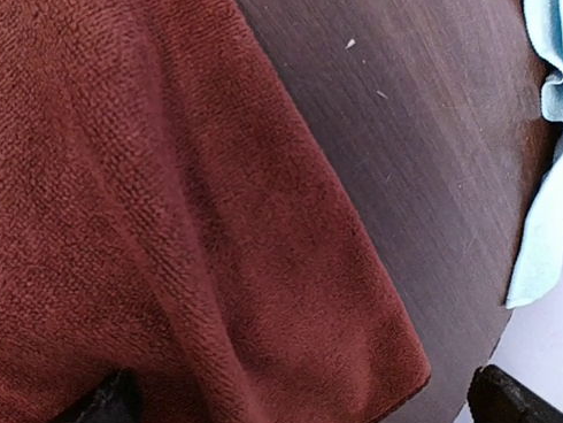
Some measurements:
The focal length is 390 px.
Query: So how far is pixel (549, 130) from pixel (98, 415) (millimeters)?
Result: 330 mm
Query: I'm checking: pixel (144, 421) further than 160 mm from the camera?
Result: No
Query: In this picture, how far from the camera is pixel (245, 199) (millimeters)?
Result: 106 mm
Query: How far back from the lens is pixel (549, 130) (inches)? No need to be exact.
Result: 10 in
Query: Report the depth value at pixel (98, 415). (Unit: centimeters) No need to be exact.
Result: 7 cm
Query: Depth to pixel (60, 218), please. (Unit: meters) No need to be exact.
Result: 0.08 m
